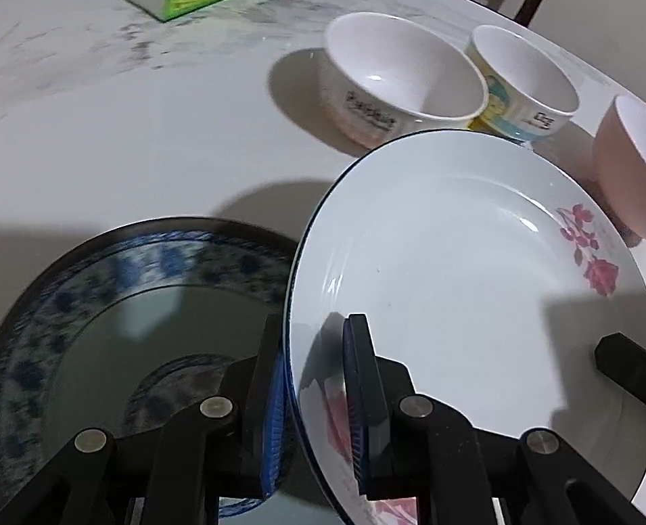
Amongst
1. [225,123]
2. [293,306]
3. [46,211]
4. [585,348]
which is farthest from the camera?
[225,123]

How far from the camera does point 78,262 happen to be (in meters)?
0.17

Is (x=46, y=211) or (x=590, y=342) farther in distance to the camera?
(x=46, y=211)

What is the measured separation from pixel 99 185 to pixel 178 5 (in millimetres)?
189

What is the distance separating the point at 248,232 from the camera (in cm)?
19.5

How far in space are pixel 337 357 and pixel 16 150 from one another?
23.8 cm

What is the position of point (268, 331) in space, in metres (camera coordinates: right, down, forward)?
(-0.015, 0.019, 0.111)

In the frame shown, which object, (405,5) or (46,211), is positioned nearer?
(46,211)

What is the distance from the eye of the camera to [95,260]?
0.17 meters

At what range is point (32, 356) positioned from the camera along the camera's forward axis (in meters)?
0.15

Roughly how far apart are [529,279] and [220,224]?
144mm

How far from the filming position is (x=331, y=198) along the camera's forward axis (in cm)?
12.7

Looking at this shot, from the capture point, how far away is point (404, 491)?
71mm

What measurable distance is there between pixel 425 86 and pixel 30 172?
28.7 centimetres

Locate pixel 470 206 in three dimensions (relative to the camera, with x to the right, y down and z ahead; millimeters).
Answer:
(62, -23, 166)

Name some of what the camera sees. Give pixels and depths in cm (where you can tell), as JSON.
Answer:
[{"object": "white rose plate", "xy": [465, 275], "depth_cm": 16.0}, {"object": "white bowl", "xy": [397, 79], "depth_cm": 29.7}, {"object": "blue patterned plate", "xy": [86, 336], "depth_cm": 16.6}, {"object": "blue-banded bowl", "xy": [525, 86]}]

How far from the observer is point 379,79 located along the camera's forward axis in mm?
297

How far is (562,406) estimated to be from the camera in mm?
147
